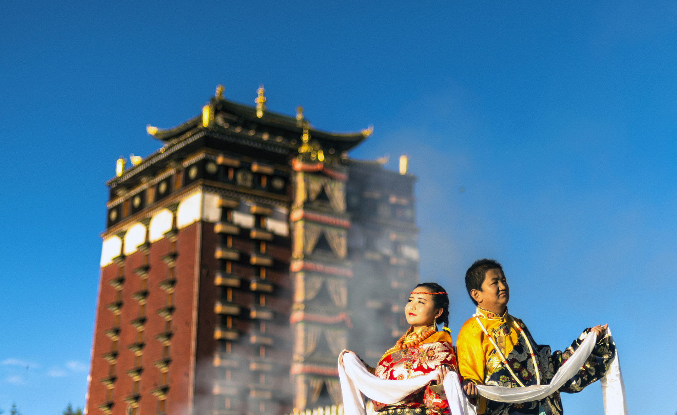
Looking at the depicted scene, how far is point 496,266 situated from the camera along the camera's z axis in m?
6.68

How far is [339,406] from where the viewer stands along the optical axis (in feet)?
93.0

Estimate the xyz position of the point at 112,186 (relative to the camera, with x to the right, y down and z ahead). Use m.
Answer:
(-12.20, -1.13, 44.95)

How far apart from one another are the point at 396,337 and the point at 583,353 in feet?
117

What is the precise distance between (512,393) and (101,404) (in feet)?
123

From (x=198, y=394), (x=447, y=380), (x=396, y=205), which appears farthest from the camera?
(x=396, y=205)

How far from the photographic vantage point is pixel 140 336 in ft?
130

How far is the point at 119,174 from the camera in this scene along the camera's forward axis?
44443 mm

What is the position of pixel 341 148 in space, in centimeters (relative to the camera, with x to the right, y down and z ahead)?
(19, -327, 4566)

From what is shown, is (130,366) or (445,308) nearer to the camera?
(445,308)

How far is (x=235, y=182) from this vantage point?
3935 cm

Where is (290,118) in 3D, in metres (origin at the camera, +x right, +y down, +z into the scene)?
(-2.56, -4.77, 44.22)

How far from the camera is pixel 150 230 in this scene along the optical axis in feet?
136

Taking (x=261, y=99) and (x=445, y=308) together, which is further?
(x=261, y=99)

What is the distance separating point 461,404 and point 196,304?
103ft

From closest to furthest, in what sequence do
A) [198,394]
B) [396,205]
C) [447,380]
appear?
[447,380] → [198,394] → [396,205]

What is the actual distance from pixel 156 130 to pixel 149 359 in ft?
43.6

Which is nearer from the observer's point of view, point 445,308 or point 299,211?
point 445,308

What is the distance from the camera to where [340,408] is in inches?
1052

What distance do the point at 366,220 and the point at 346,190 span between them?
1.87m

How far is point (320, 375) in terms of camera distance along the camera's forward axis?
37.2 meters

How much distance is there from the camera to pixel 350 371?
678cm

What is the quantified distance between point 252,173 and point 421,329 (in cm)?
3379
